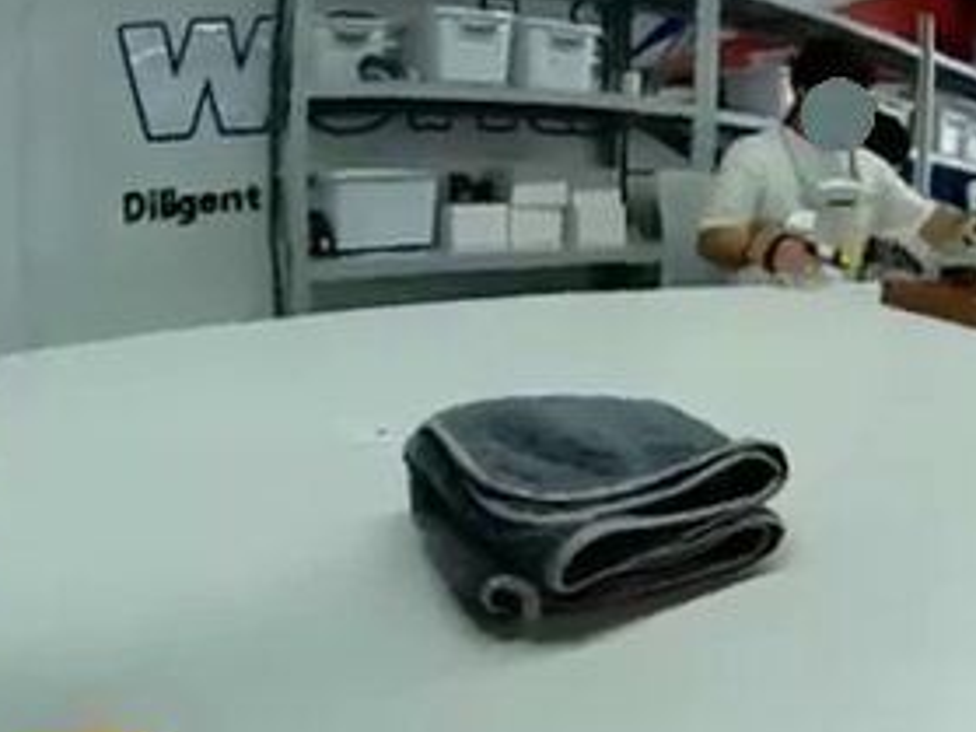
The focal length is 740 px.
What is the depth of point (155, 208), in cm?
226.4
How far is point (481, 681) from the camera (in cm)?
31.7
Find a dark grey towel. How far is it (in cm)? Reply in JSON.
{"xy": [557, 502], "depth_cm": 36.8}
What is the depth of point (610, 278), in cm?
334.0
